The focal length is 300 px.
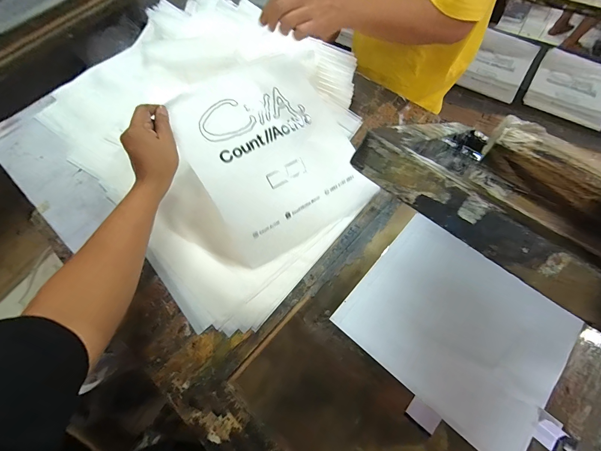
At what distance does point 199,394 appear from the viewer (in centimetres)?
42.9

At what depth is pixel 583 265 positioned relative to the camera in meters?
0.167

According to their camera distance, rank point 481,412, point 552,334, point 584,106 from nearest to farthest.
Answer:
point 481,412 → point 552,334 → point 584,106

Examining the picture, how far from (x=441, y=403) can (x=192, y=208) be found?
1.623ft

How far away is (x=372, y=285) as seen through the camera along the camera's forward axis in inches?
19.93

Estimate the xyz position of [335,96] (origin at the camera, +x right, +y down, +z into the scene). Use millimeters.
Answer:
(76, -279, 649)

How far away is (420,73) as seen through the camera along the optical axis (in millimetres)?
750

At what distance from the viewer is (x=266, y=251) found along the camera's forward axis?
51.0 cm

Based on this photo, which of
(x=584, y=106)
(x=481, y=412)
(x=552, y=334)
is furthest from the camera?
(x=584, y=106)

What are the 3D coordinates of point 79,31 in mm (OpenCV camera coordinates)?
(-849, -747, 1156)

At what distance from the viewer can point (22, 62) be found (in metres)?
1.073

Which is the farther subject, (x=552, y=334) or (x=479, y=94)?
(x=479, y=94)

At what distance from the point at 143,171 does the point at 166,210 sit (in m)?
0.096

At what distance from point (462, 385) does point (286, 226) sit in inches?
13.83

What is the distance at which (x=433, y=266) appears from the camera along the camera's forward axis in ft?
1.726

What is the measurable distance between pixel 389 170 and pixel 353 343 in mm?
333

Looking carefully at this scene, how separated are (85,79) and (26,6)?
0.955 m

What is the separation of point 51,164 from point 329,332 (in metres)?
0.644

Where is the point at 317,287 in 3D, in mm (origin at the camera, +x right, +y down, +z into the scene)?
(28, 103, 504)

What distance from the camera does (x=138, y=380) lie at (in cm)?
105.4

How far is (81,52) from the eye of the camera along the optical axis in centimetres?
119.7
